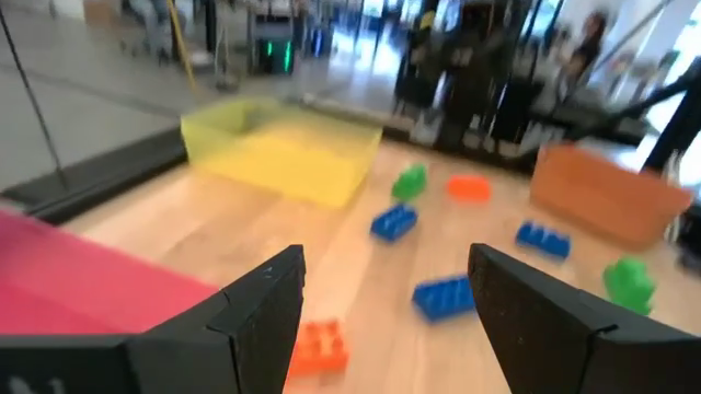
**For this image, determine the depth of the point at (145, 53). Report lengths in centimetres.**
460 centimeters.

**Next, the distance between the point at (56, 85) and the point at (88, 80). Report lengths in centimetres.**
33 centimeters.

**Is it the point at (88, 80) or the point at (222, 302) that's closer to the camera?**
The point at (222, 302).

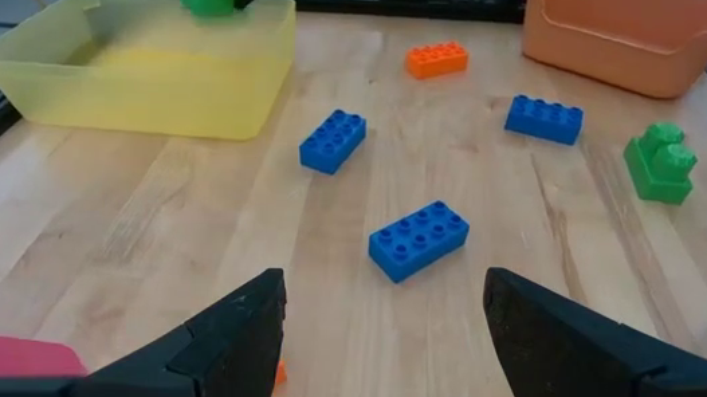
**For this image, determine the depth of the point at (34, 183). Report lengths in centimetres.**
35 centimeters.

**Next, the distance between the point at (34, 183) and the point at (156, 32). Report lengths in centimetres.**
25 centimeters.

**Is it the point at (266, 346) or the point at (156, 32) that's closer to the camera?**
The point at (266, 346).

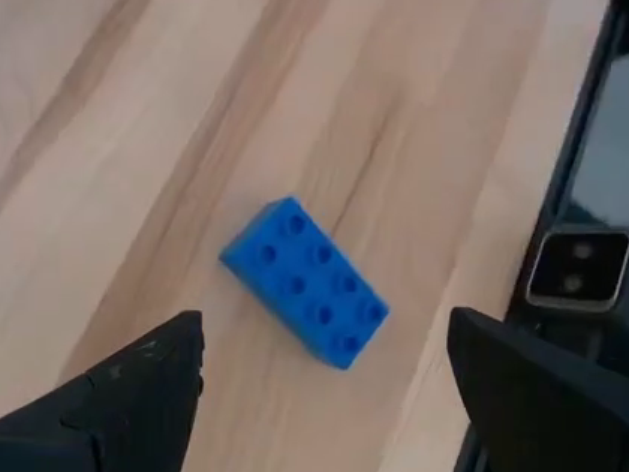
**For this image, determine the depth of the point at (554, 191). Report lengths in centimetres.**
29 centimeters.

**Next, the distance between the point at (149, 38) and the point at (258, 424). Report lengths in centimetres.**
15 centimeters.

**Is it the point at (261, 69) or the point at (35, 234) that's closer to the camera?**
The point at (35, 234).

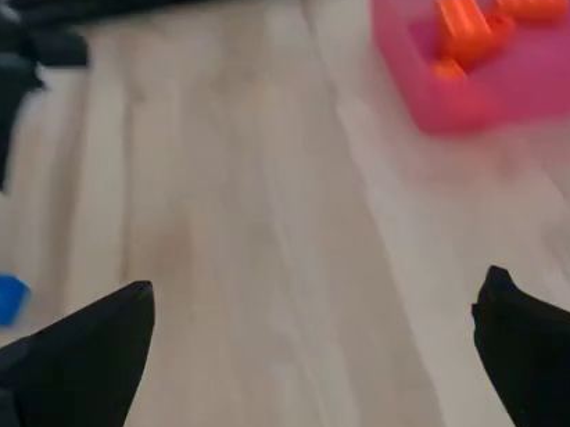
**For this image, determine the depth of the point at (461, 397). Report lengths in centimetres.**
25 centimeters.

**Next, the distance between the point at (282, 96) and the point at (207, 258). Report lengths in centimetres.**
17 centimeters.

**Is it the point at (104, 20) or the point at (494, 423) that's closer to the camera?**
The point at (494, 423).

